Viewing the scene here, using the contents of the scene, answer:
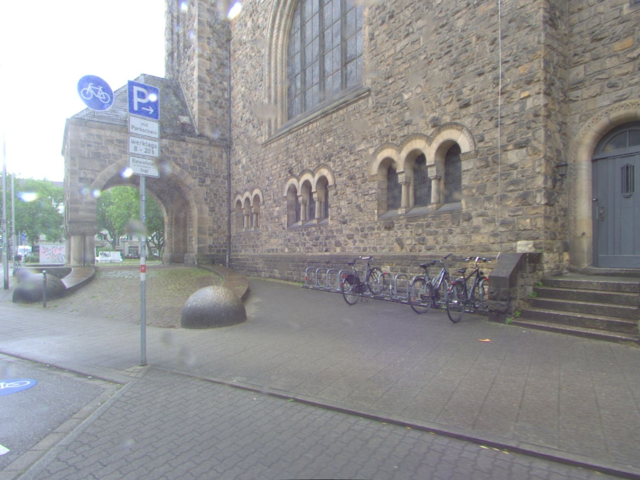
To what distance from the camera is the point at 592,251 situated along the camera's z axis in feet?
26.1

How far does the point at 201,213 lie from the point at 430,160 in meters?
13.4

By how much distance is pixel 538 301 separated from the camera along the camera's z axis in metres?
6.94

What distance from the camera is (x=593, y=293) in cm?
662

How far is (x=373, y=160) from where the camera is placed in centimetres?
1155

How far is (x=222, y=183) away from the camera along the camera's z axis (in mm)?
20603

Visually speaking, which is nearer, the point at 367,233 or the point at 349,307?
the point at 349,307

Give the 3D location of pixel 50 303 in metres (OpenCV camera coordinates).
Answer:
(-7.29, 1.66, 10.66)

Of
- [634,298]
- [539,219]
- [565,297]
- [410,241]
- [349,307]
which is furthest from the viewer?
[410,241]

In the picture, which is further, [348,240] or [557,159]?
[348,240]

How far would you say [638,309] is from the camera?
233 inches

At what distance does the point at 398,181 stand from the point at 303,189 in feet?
15.4

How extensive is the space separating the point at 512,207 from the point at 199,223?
51.0 ft

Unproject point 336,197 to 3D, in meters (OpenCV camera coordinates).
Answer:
(0.54, -1.37, 13.11)

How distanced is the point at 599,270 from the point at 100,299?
485 inches

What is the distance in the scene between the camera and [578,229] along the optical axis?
8.00m

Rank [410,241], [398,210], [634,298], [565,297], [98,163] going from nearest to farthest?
[634,298] → [565,297] → [410,241] → [398,210] → [98,163]

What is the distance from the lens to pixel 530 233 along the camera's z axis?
774 centimetres

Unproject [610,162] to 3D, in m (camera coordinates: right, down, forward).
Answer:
(5.79, -1.49, 7.81)

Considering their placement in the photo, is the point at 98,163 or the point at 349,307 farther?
the point at 98,163

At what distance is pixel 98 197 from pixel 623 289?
18584mm

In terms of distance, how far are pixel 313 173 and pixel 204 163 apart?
8.25 metres

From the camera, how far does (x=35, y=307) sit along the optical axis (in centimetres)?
1025
